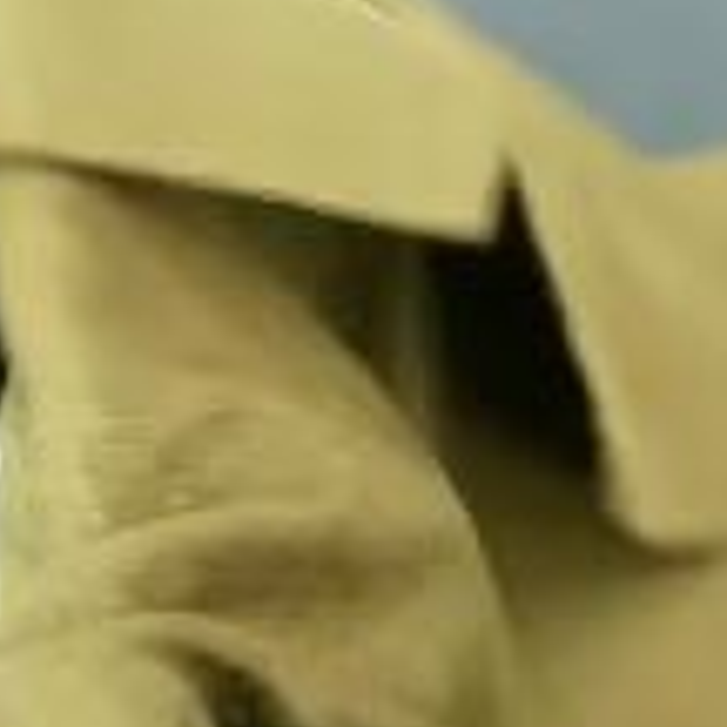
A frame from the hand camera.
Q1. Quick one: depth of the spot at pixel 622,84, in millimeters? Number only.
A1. 538

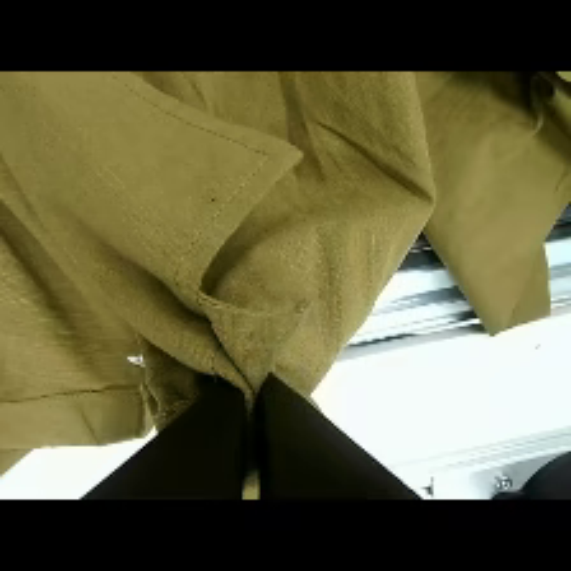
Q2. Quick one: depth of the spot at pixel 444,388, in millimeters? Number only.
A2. 359

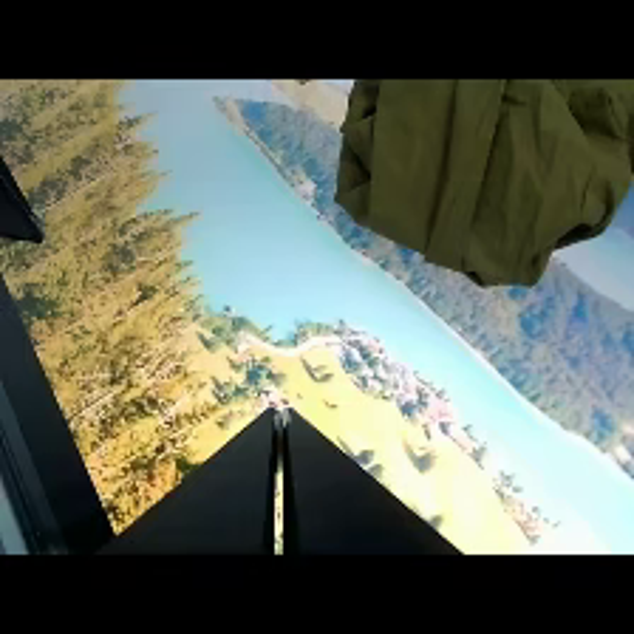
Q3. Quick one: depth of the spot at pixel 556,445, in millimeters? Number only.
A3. 489

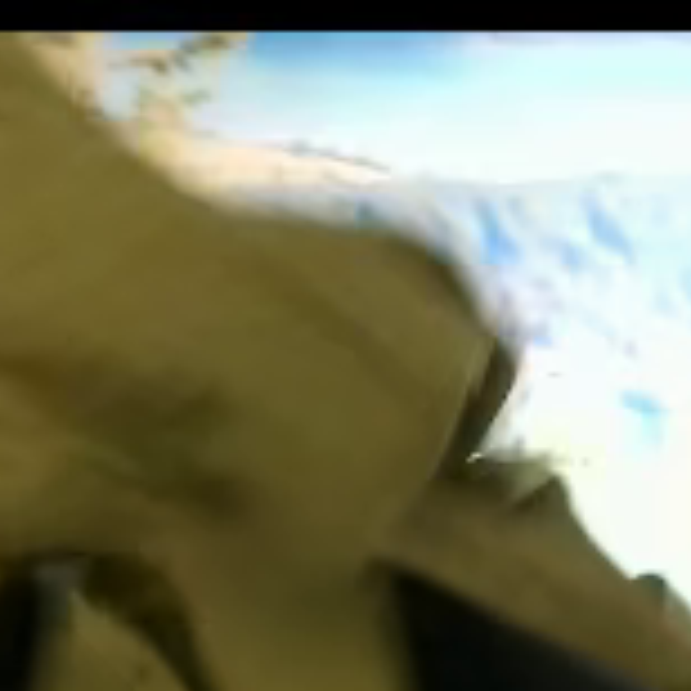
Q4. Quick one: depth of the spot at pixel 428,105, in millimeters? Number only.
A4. 489

